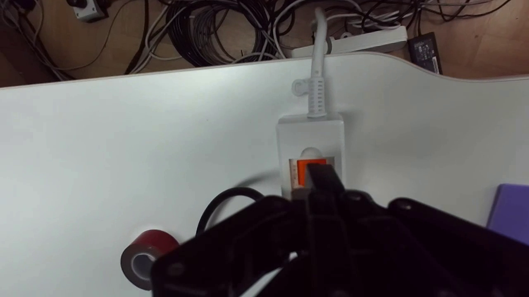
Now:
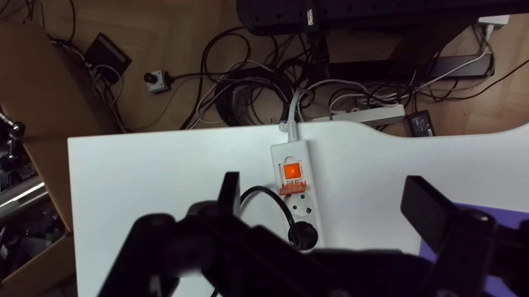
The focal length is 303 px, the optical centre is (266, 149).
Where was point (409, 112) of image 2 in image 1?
[412, 36]
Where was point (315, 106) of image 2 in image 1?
[295, 32]
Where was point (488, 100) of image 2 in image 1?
[507, 16]
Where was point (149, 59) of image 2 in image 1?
out of view
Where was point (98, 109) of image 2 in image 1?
[13, 46]
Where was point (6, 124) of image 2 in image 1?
out of view
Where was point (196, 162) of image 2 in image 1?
[110, 136]
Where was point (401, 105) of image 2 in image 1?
[403, 27]
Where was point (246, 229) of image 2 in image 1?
on the gripper
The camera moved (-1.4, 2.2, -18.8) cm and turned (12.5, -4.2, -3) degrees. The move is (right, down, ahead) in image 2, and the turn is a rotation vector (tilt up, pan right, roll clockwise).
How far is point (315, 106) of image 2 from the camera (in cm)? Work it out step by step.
Same point in image 1: (295, 32)
Lens distortion: small
Without the rotation = (295, 32) rotated by (-12.5, 4.2, 3) degrees = (320, 104)
Shift in x = 320 − 315 = 5 px, too small to triangulate
Depth by eye ≈ 113.8 cm
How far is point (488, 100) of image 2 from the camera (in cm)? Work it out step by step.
Same point in image 1: (507, 16)
Lens distortion: small
Without the rotation = (507, 16) rotated by (-12.5, 4.2, 3) degrees = (533, 96)
Shift in x = 533 − 488 = 45 px
Pixels from centre = 533 − 266 = 267 px
Depth = (focal length × move right − pixels from centre × move ahead) / shift = (303 × (-1.4) − 267 × (-18.8)) / 45 = (-424.2 − (-5019.6)) / 45 = 4595.4 / 45 = 102.1 cm
